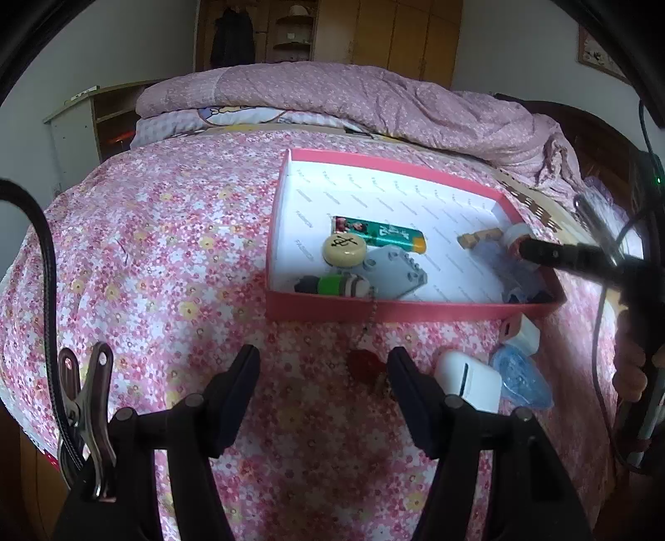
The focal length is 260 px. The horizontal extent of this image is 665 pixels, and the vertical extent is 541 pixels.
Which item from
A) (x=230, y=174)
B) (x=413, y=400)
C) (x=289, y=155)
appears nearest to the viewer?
(x=413, y=400)

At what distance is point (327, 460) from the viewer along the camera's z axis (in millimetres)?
111

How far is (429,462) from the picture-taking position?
113mm

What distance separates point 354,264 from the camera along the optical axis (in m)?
0.172

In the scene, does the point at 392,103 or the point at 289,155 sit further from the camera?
the point at 392,103

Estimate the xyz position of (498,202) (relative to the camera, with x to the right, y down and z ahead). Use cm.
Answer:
(23.5, -11.0, 26.6)

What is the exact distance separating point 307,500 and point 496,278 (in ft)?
0.780

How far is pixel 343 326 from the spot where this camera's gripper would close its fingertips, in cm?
3.2

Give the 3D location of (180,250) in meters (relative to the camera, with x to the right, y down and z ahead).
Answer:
(-0.110, -0.027, 0.176)

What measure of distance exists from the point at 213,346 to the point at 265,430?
0.189ft

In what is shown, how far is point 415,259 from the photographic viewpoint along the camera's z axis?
0.200m

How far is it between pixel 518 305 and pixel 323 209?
18.2 cm

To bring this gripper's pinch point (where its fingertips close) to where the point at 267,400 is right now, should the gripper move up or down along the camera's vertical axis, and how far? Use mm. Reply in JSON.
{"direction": "down", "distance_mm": 28}

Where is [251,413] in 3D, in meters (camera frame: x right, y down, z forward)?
(-0.038, 0.069, 0.121)

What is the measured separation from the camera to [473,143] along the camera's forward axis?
0.539 metres

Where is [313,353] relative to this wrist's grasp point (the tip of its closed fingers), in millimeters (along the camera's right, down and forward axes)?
(-5, 5, 15)

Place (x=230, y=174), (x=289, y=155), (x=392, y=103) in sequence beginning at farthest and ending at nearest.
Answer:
1. (x=392, y=103)
2. (x=230, y=174)
3. (x=289, y=155)

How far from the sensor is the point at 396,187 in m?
0.261

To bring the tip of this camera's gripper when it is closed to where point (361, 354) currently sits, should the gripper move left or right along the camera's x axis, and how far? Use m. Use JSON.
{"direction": "right", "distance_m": 0.023}

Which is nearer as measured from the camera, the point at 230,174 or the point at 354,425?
the point at 354,425

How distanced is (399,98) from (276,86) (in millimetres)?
365

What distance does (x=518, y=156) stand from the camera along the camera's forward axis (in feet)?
1.901

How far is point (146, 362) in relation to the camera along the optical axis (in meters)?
0.124

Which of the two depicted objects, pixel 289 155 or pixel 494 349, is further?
pixel 289 155

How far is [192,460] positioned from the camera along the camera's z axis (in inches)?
1.94

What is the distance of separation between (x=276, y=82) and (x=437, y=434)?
2.608 feet

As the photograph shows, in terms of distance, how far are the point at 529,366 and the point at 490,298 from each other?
71 mm
